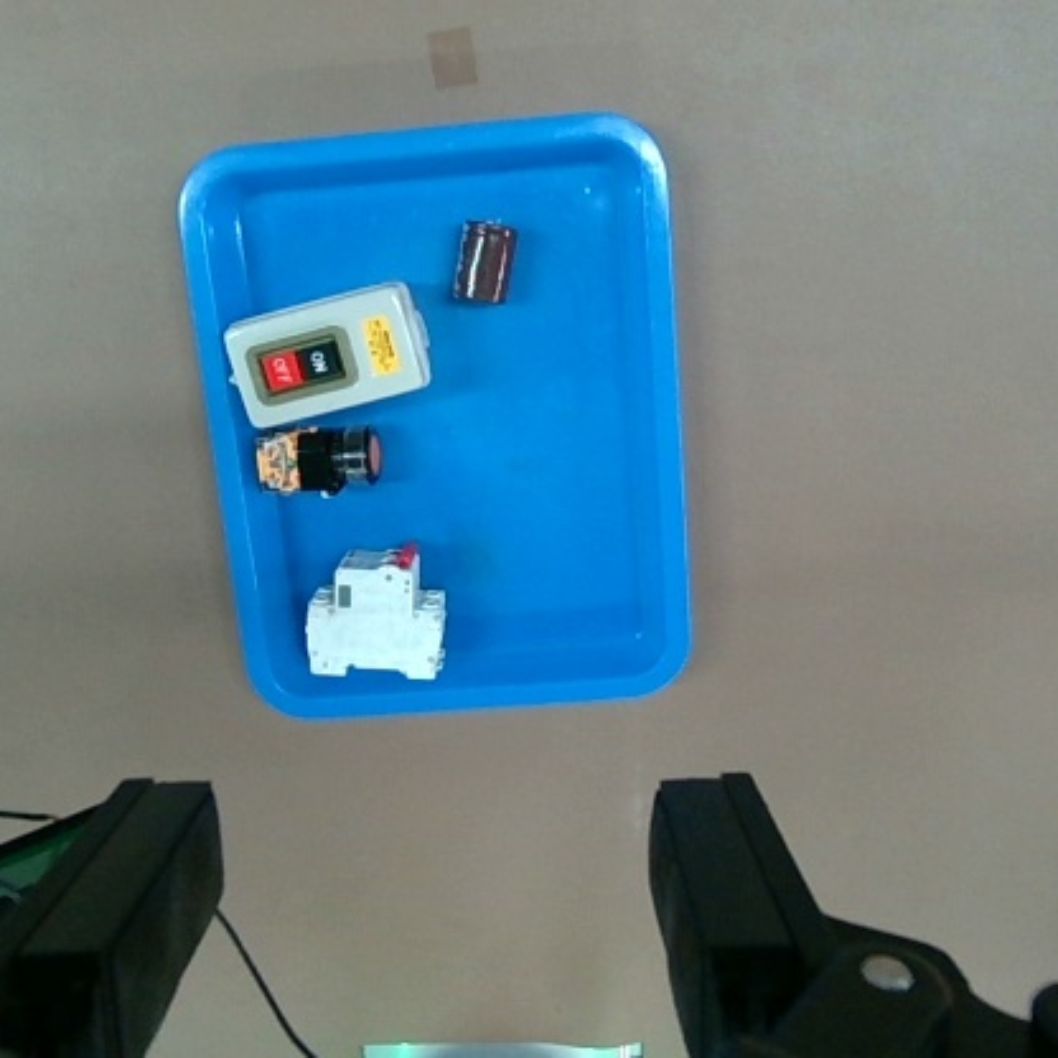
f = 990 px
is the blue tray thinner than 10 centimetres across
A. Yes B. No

B

